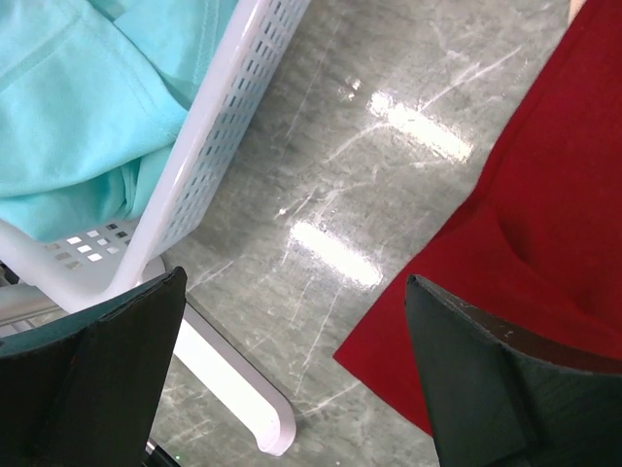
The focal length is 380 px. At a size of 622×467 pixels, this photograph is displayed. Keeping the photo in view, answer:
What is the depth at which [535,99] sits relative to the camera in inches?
8.43

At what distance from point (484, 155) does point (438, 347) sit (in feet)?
0.519

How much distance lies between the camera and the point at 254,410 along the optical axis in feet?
0.924

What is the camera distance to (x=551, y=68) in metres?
0.209

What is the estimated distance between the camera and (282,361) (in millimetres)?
295

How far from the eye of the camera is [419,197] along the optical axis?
0.800ft

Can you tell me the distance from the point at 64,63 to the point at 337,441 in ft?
1.005

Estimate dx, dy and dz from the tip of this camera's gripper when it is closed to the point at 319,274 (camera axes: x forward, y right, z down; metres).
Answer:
(0.125, 0.013, 0.010)

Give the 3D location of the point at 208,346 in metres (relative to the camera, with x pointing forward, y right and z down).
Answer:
(0.293, -0.078, 0.085)

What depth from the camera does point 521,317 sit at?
0.222m

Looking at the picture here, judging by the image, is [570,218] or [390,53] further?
[390,53]

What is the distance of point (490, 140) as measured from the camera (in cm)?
22.5

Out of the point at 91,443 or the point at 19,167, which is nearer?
the point at 91,443

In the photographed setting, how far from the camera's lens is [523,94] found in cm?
21.6

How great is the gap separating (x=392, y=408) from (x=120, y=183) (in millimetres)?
241

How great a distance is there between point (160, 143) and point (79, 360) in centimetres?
14.0

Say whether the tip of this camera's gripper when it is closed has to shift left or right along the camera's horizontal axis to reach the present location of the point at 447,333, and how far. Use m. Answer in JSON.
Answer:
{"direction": "right", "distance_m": 0.044}

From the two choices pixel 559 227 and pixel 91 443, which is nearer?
pixel 91 443

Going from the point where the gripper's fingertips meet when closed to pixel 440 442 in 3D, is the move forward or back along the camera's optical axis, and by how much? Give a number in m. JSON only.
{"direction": "back", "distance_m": 0.041}

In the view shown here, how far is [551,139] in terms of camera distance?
21.2 cm

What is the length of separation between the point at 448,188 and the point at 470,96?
55 mm

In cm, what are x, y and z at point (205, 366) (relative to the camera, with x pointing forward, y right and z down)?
(29.3, -8.1, 10.1)

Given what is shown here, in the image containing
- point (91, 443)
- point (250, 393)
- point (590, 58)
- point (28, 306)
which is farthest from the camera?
point (250, 393)

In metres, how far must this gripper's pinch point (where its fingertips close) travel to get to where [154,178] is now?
0.126

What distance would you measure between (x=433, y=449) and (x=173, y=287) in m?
0.226

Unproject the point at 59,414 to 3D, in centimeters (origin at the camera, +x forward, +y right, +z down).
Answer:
(7.5, -5.0, 3.6)

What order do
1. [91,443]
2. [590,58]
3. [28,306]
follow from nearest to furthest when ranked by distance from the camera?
[91,443], [590,58], [28,306]
